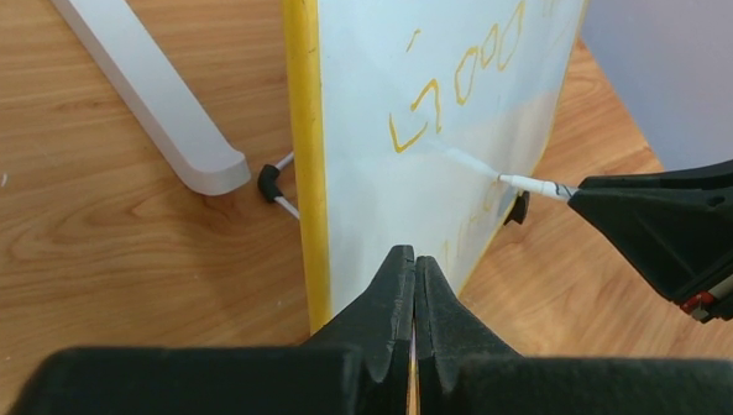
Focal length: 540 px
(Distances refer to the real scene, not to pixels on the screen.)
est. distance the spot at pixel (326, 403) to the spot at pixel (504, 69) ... 244 millimeters.
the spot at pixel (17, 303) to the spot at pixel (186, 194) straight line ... 97 millimeters.
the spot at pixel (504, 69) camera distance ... 253 millimeters.
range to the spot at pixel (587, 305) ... 468 millimeters.
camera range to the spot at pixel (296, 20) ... 106 millimeters.
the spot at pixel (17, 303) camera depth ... 254 millimeters.
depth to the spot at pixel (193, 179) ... 309 millimeters.
